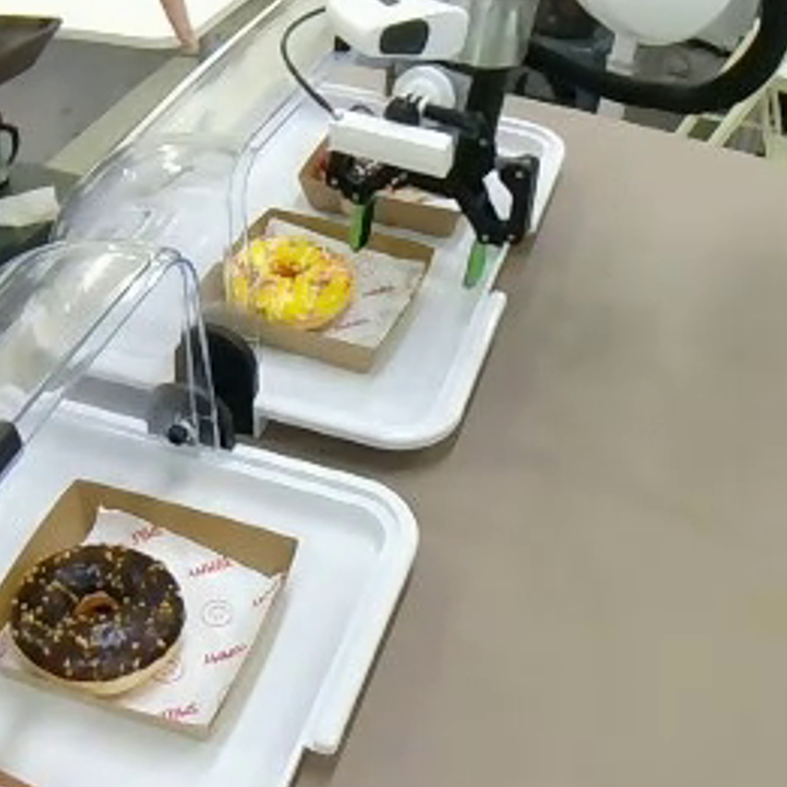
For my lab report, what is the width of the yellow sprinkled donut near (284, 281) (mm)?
Approximately 89 millimetres.
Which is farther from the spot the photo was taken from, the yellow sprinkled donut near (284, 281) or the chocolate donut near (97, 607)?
The yellow sprinkled donut.
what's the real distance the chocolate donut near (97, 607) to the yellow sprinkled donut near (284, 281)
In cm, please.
Approximately 30.0 centimetres.
